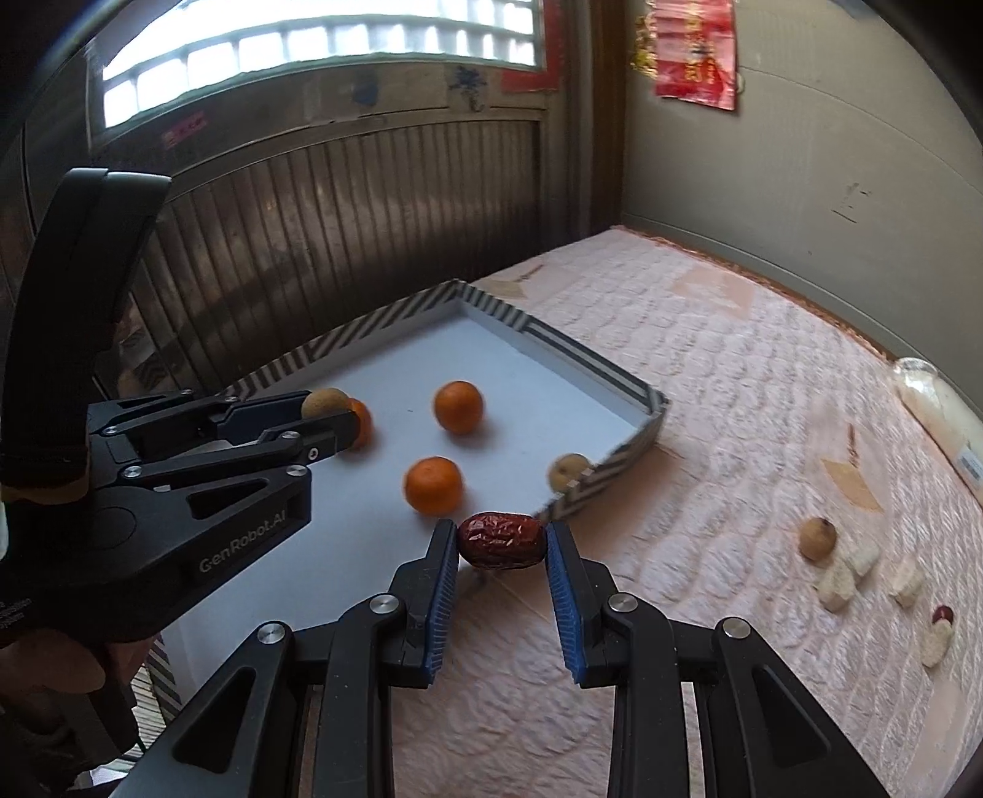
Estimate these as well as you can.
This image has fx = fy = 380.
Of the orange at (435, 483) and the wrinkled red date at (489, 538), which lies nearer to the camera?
The wrinkled red date sits closer.
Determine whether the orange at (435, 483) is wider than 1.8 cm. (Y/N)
Y
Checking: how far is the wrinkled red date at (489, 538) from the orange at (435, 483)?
The distance is about 7.8 cm.
